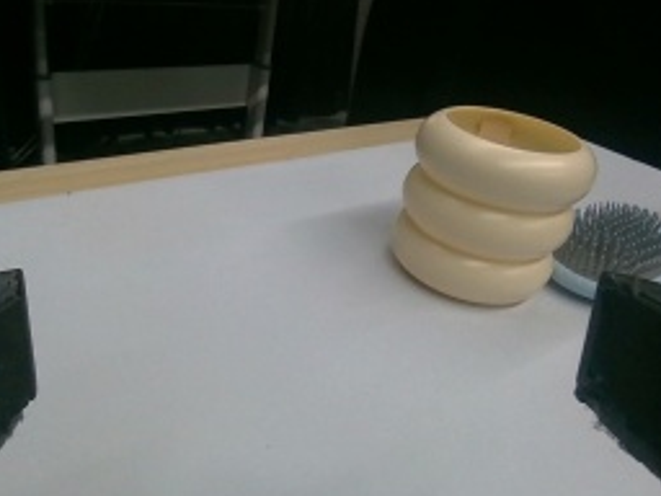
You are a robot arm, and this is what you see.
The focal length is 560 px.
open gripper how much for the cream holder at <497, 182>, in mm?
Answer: About 96 mm across.
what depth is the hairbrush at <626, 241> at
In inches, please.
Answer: Roughly 14.9 in from the viewpoint.
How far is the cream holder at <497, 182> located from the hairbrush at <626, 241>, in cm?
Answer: Estimated: 14.9 cm.
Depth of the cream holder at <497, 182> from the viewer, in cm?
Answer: It's roughly 30.0 cm from the lens.
